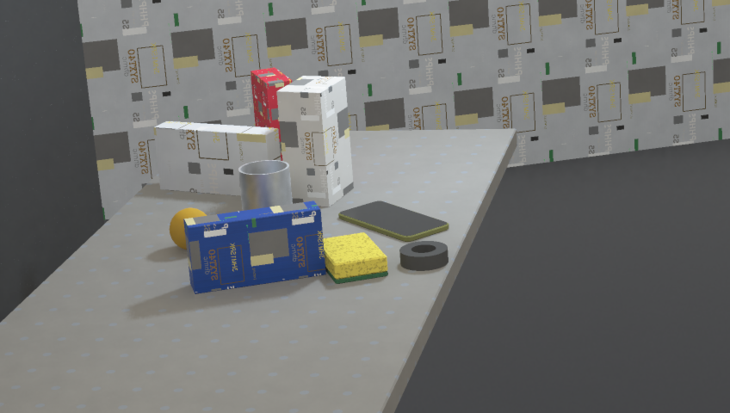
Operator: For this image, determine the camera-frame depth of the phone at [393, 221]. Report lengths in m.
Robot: 2.49
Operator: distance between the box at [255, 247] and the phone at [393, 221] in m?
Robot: 0.26
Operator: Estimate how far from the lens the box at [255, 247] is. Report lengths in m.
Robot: 2.30
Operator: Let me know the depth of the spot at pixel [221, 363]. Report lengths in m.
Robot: 2.07
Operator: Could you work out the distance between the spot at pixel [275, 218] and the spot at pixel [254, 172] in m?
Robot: 0.27
